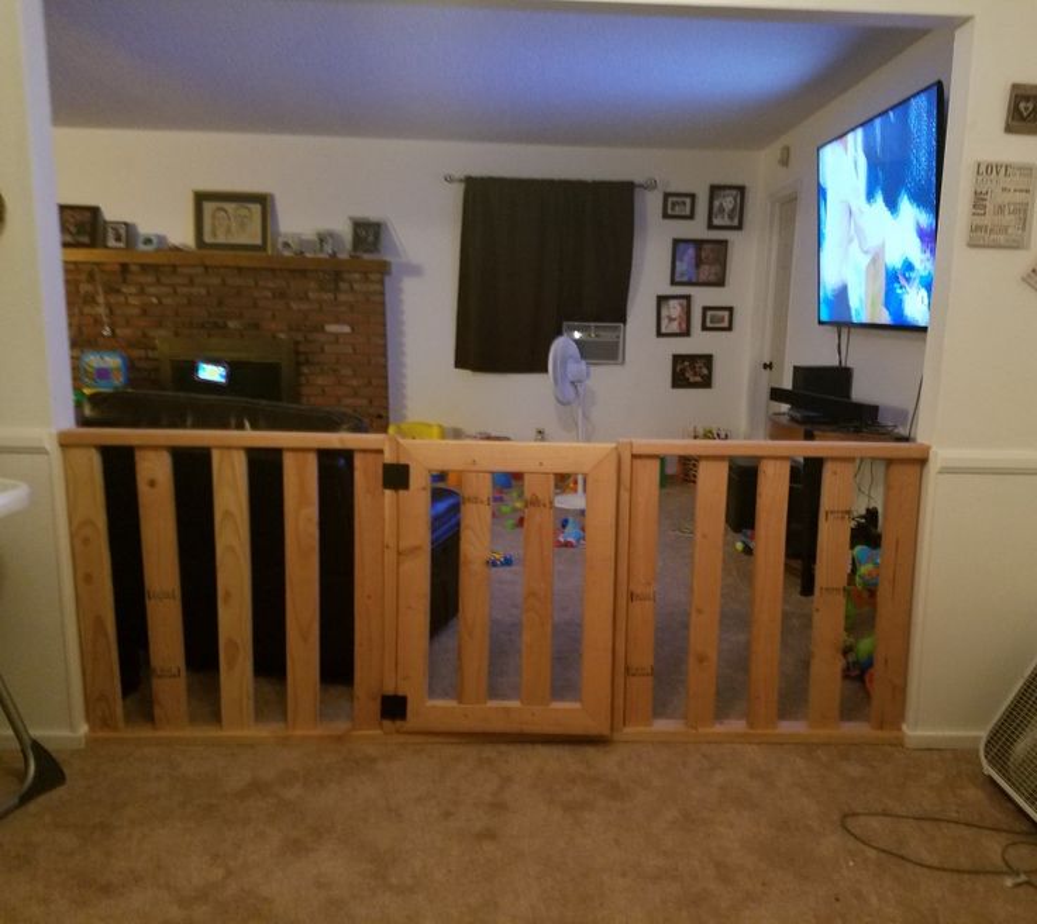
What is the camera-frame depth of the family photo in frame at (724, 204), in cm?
568.0
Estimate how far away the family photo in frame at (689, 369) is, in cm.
589.5
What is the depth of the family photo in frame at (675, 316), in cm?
582.4
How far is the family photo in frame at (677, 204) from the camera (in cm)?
567.6
